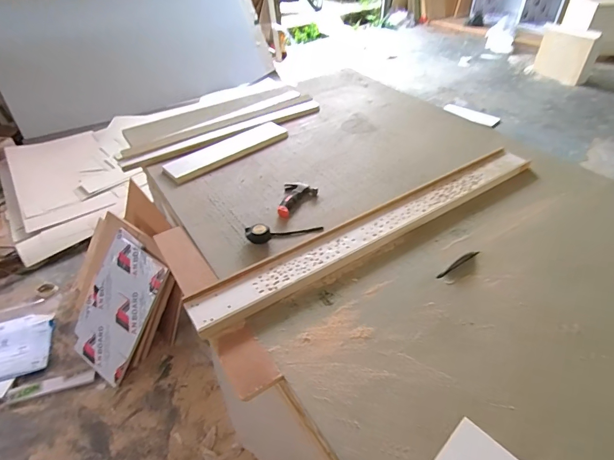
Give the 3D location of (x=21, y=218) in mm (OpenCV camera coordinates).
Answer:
(-1586, -63, 2061)

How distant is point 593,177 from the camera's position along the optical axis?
3.652ft

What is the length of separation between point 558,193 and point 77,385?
6.142 feet

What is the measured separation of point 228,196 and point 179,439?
0.93m

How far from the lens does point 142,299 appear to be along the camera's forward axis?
5.005ft

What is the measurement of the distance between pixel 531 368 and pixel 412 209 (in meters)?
0.49

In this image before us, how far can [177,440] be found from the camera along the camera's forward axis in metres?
1.37

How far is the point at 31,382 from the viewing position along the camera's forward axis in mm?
1522

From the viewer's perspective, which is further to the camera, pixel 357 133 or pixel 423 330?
pixel 357 133

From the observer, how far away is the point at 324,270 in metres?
0.92

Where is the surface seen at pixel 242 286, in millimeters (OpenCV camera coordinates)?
(-154, 133, 878)

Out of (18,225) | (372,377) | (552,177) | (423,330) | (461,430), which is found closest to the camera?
(461,430)

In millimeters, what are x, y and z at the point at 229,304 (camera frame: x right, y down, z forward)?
(-177, 169, 844)

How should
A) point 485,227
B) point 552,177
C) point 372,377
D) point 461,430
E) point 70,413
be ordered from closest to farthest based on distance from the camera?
point 461,430 < point 372,377 < point 485,227 < point 552,177 < point 70,413

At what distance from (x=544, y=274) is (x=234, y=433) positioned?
1132mm

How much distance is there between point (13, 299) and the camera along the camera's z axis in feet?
6.00

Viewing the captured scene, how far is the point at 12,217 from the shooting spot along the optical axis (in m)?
2.11

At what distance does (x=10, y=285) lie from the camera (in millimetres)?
1921

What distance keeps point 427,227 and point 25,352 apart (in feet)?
5.74

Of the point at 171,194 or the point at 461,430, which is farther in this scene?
the point at 171,194

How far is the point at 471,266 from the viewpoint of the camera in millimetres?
922

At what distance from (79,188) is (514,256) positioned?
7.717 feet
